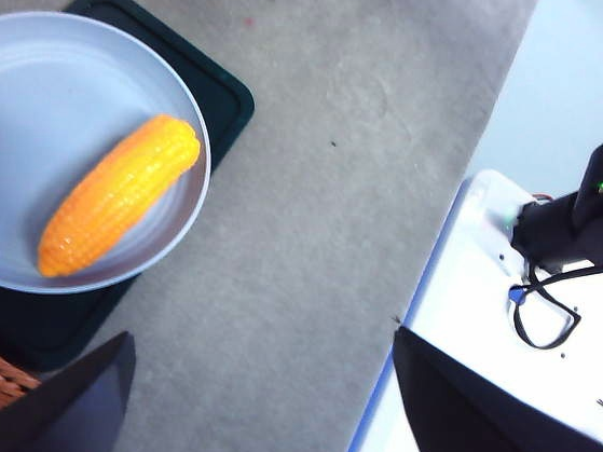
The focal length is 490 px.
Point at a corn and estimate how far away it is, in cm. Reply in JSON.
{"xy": [120, 192], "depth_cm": 31.8}
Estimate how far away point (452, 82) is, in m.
0.516
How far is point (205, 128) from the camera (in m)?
0.367
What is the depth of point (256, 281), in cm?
38.7
